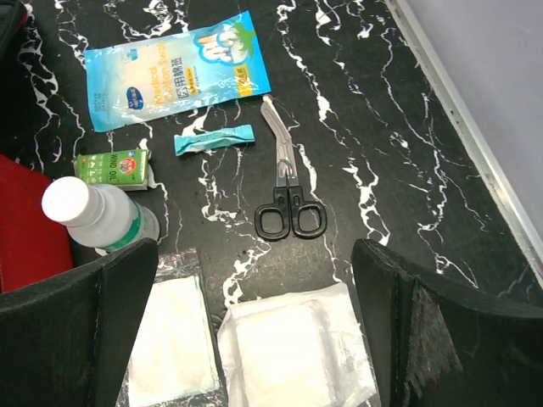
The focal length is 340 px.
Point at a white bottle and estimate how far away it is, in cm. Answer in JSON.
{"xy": [100, 216], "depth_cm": 21.4}
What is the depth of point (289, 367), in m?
0.257
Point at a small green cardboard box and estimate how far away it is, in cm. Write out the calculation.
Location: (123, 170)
Edges: (75, 170), (148, 170)
Span in pixels = 148 - 75 = 73 px
True span ≈ 6.3 cm
Depth = focal length × true span / span in pixels = 340 × 6.3 / 73 = 29.3 cm
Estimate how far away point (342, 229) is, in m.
0.291
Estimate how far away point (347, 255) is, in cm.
28.5
